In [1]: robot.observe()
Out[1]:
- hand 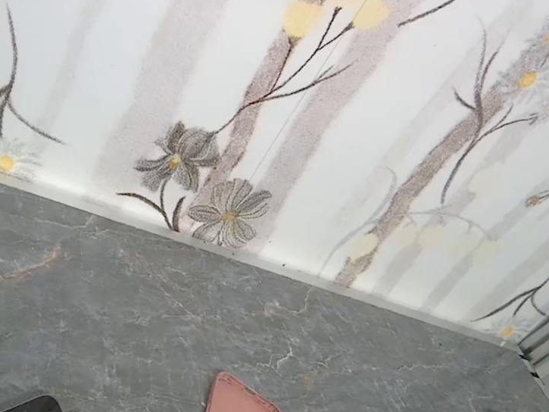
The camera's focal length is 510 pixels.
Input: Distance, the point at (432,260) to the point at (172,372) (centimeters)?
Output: 47.4
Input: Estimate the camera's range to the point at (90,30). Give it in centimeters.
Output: 47.8
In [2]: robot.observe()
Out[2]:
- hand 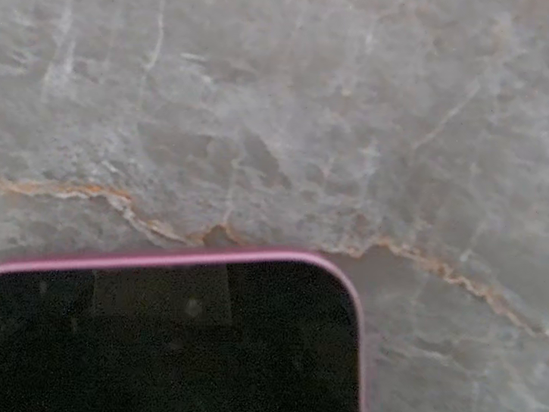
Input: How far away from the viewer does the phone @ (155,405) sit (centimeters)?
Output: 8.7
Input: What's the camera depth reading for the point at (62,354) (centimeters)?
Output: 8.3
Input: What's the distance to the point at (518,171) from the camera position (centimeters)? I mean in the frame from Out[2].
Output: 11.0
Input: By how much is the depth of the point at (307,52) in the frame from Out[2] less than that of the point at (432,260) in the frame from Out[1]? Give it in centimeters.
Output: 72.8
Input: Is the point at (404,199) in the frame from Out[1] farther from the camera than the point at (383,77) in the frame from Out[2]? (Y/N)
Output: Y
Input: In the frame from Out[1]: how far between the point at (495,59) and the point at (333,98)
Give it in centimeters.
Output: 17.9
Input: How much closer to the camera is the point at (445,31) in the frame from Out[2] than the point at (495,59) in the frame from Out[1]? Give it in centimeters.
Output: 53.8
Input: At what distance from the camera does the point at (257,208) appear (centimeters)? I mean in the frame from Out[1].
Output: 68.0
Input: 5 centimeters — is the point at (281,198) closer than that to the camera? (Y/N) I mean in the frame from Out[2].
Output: N
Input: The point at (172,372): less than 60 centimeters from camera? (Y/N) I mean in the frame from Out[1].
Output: Y
